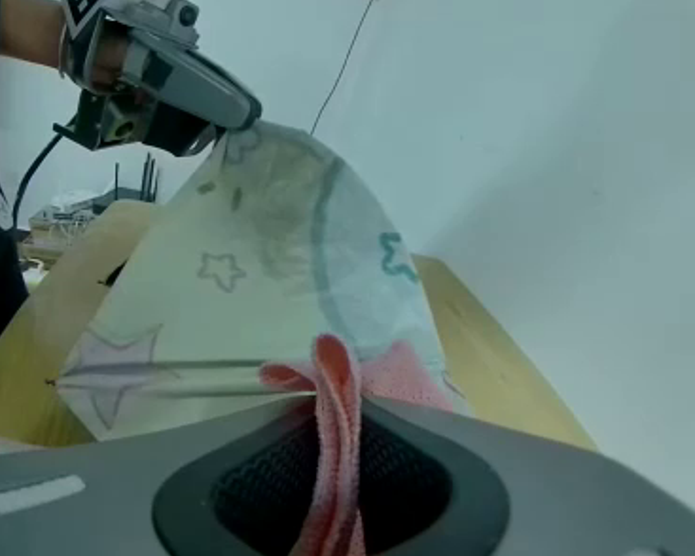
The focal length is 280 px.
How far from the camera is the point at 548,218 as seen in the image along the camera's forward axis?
391 mm

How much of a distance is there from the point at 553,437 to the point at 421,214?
52.9 centimetres

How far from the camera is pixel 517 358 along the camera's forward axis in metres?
0.394

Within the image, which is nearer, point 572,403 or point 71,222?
point 572,403

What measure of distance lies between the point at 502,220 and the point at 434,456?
0.499 meters

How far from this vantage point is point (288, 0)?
0.749 meters

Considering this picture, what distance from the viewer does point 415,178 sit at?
27.73 inches

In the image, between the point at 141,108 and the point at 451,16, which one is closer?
the point at 141,108

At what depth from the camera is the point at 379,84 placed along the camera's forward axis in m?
0.913

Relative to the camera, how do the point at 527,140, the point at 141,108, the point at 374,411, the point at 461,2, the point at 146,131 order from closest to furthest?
1. the point at 374,411
2. the point at 141,108
3. the point at 146,131
4. the point at 527,140
5. the point at 461,2

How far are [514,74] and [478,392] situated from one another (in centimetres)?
56.7

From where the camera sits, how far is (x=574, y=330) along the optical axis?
340 millimetres

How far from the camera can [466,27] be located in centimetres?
53.5

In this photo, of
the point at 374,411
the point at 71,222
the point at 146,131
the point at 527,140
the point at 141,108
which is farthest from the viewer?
the point at 71,222

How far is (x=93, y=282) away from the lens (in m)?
0.223

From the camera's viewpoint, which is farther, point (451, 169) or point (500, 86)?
point (451, 169)

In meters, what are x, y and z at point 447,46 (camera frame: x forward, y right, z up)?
(0.599, 0.273, 0.607)

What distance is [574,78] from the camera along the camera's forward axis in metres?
0.329

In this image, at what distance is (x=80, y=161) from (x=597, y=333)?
5.298 feet

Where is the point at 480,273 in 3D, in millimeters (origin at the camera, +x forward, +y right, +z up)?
(512, 249, 7)

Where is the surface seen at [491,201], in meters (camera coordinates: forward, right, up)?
(0.497, 0.273, 0.141)

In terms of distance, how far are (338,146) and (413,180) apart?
0.614 m

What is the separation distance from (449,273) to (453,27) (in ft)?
2.146
